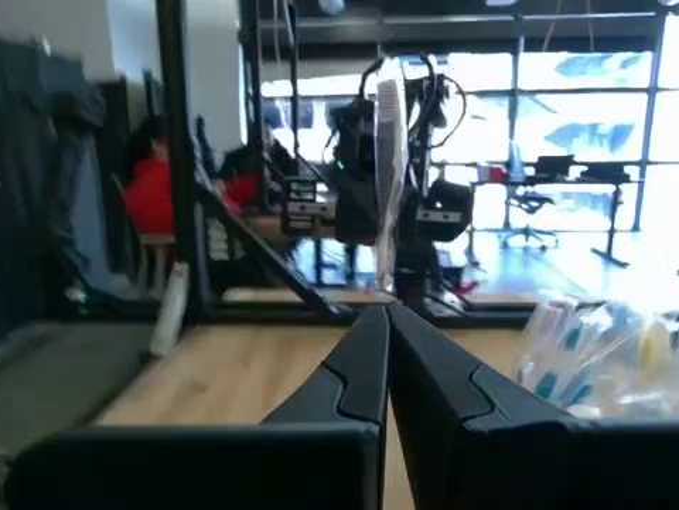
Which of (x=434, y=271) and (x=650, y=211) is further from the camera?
(x=650, y=211)

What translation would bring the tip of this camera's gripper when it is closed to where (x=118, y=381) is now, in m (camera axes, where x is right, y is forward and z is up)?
(-0.288, 0.467, -0.140)

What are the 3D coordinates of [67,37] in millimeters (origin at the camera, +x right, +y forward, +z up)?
(-1900, 3198, 1516)

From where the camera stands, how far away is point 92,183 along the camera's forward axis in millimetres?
3329

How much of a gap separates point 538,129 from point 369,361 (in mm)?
4454

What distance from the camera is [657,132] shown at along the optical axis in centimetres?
382.3

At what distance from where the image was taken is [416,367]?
0.257ft

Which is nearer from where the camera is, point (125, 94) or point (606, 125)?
point (125, 94)

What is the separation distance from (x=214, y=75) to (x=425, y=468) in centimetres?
386.9

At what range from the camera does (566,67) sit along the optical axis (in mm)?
3842

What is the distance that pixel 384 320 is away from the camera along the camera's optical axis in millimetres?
95

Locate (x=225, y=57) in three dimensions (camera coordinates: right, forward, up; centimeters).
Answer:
(-86.9, 350.0, 150.9)

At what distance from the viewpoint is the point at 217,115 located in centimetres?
360.0

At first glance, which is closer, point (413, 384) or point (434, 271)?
point (413, 384)

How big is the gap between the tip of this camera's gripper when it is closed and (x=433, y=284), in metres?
0.67

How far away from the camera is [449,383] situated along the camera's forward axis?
0.224 ft

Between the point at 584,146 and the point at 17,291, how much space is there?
4.43 meters

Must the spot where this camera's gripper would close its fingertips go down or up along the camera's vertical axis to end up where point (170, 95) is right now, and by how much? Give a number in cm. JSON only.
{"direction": "up", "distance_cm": 25.0}

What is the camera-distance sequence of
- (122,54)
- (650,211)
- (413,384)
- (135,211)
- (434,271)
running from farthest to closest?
(650,211) → (122,54) → (135,211) → (434,271) → (413,384)

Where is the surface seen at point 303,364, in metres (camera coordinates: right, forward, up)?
(-0.048, 0.613, -0.145)

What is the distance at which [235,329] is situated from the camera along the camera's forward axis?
2.411ft

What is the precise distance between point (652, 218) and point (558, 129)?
1135mm

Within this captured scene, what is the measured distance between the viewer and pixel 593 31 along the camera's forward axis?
3719 millimetres

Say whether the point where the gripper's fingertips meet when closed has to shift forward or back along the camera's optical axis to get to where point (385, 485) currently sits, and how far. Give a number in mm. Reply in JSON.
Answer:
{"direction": "forward", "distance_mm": 289}

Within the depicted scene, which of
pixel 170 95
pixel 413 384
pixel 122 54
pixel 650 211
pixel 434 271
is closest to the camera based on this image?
pixel 413 384

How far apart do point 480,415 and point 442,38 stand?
4285 mm

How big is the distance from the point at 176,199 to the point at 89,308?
264mm
